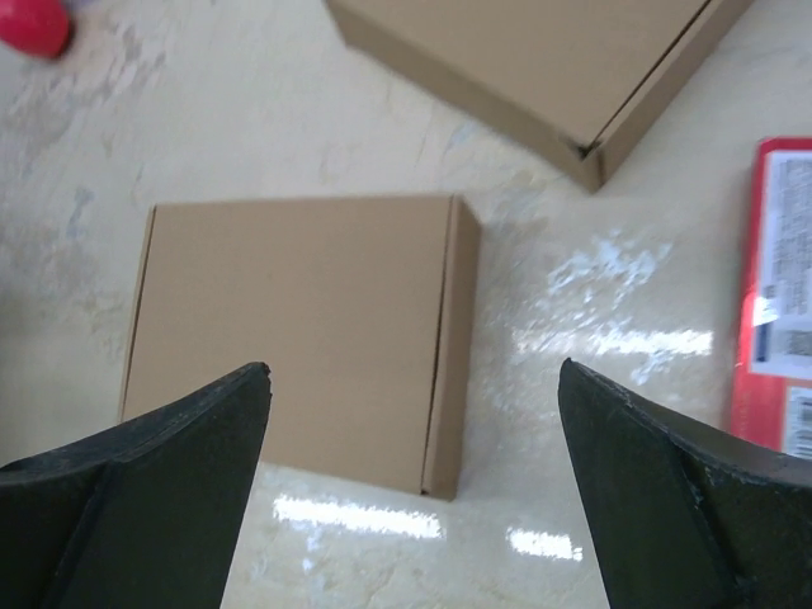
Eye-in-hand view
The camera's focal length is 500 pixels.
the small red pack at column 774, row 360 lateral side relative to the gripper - Right
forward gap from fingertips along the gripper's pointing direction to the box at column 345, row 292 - 14 centimetres
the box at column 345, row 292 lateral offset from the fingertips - Left by 4 centimetres
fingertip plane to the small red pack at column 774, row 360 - 6 centimetres
